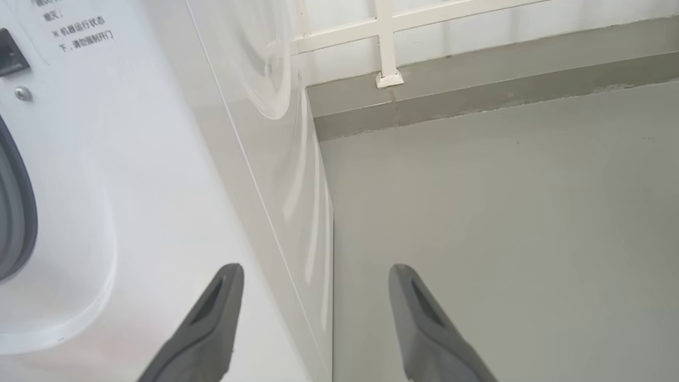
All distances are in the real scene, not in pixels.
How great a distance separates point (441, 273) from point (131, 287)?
1.494 feet

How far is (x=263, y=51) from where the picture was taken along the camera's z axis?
34.5 cm

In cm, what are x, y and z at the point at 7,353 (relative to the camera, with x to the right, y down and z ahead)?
(-33.6, 16.4, 31.9)

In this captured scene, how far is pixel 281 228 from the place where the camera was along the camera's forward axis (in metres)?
0.32

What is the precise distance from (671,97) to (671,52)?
0.11 m

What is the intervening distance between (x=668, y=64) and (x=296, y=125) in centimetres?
93.6

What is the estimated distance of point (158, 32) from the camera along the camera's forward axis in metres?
0.17

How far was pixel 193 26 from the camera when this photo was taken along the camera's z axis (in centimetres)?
19.8

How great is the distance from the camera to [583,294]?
0.51 meters

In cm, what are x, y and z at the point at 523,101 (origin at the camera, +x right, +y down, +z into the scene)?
(44.3, -21.4, 93.2)

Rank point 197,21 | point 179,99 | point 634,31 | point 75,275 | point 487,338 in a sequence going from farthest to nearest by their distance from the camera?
1. point 634,31
2. point 487,338
3. point 75,275
4. point 197,21
5. point 179,99

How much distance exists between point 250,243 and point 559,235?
54.7cm

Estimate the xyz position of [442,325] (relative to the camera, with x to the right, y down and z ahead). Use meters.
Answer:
(0.022, 0.029, 0.078)

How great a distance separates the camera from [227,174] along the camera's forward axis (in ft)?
0.73

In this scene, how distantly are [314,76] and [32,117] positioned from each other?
2.845 feet

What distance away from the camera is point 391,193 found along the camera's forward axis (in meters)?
0.76

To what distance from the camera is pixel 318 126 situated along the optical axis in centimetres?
94.7

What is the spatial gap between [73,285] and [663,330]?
0.65 m

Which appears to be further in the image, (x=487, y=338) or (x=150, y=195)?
(x=487, y=338)

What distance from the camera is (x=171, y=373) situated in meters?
0.06

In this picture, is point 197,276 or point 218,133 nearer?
point 218,133

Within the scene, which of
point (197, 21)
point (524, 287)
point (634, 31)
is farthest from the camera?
point (634, 31)

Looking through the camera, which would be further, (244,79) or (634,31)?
(634,31)
